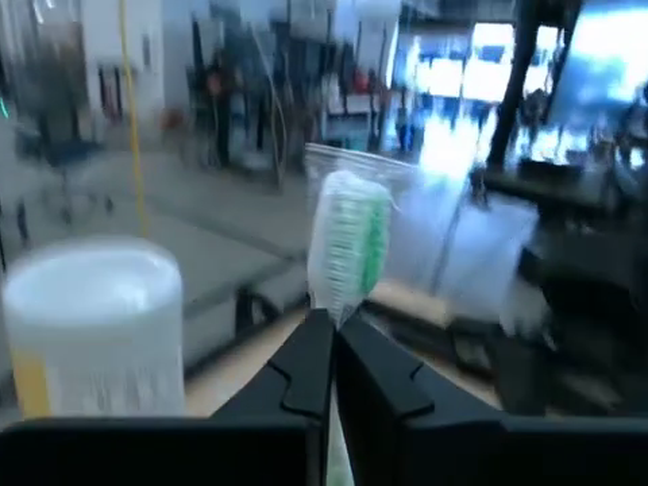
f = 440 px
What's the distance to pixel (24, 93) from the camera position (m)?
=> 2.89 m
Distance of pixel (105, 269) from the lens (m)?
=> 0.27 m
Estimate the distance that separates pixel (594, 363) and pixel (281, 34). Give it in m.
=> 4.45 m
